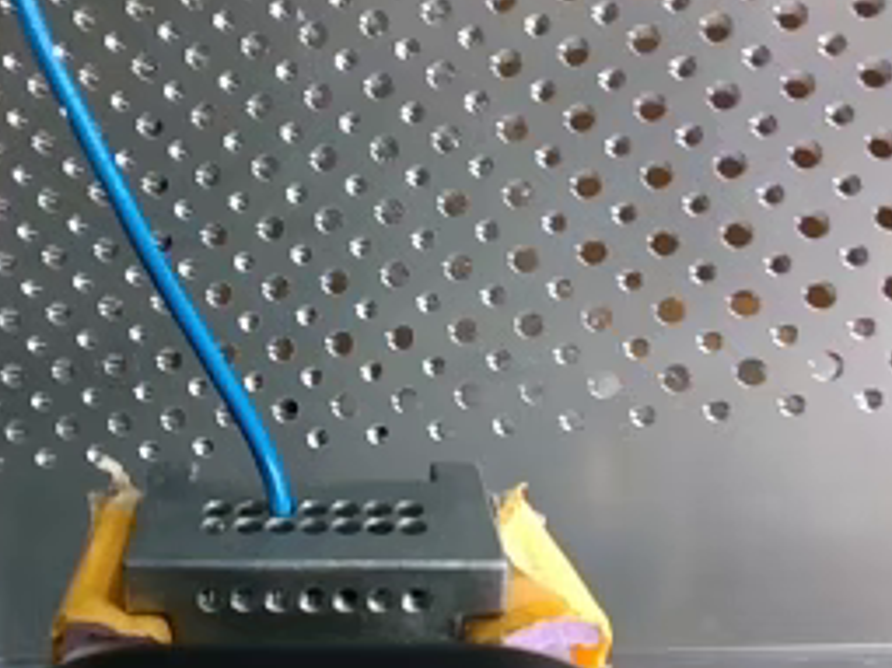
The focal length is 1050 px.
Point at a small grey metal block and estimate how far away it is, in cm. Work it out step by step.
Pixel: (365, 571)
Edges: (127, 554), (501, 554)
Size in the image = 501 − 127 = 374 px
True size ≈ 3.9 cm
Distance = focal length × true size / size in the image = 1050 × 3.9 / 374 = 10.9 cm
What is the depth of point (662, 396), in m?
0.311
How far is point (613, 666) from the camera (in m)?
0.314
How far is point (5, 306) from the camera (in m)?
0.374
